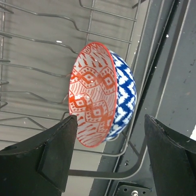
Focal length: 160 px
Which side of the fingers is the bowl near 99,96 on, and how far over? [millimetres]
Looks like 14 mm left.
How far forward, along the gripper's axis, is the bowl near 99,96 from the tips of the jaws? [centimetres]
4.7 cm forward.
